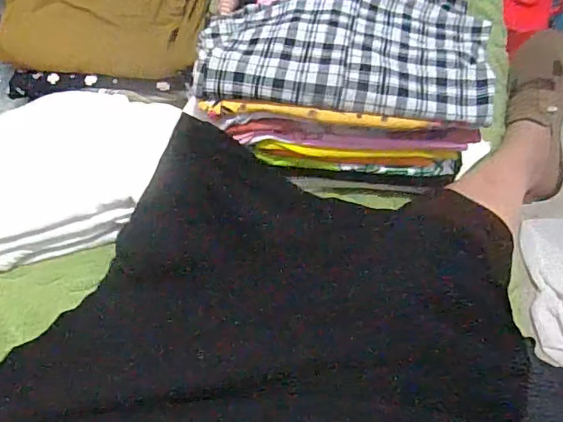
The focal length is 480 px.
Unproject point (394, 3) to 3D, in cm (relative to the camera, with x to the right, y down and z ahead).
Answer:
(12.4, -23.0, 54.7)

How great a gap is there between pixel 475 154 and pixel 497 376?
1.034 ft

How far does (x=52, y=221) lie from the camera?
0.522 meters

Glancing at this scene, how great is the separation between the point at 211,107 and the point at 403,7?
243mm

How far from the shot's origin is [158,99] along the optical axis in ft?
1.964

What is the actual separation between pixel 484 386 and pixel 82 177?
480 mm

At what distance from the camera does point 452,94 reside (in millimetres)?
476

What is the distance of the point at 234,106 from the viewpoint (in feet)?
1.608

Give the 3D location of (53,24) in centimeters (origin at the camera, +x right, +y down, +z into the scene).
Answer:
(-28.4, -23.1, 58.5)

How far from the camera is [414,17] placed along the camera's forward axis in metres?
0.543

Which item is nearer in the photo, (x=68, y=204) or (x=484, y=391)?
(x=484, y=391)

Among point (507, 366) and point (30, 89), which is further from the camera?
point (30, 89)

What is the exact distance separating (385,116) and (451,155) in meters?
0.102

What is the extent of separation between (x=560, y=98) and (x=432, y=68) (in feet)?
0.851

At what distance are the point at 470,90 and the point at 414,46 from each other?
3.10 inches

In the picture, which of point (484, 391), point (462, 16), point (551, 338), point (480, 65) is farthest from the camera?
point (551, 338)

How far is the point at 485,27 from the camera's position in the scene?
1.769ft

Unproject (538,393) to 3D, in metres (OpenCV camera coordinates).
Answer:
(0.220, 0.157, 0.420)

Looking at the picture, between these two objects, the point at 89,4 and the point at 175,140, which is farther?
the point at 89,4

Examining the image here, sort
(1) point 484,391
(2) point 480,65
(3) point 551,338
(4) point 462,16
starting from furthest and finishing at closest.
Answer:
(3) point 551,338 > (4) point 462,16 > (2) point 480,65 > (1) point 484,391

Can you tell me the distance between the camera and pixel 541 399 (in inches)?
16.37

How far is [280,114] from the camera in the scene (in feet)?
1.622

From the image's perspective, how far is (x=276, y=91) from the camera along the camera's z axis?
0.473 metres
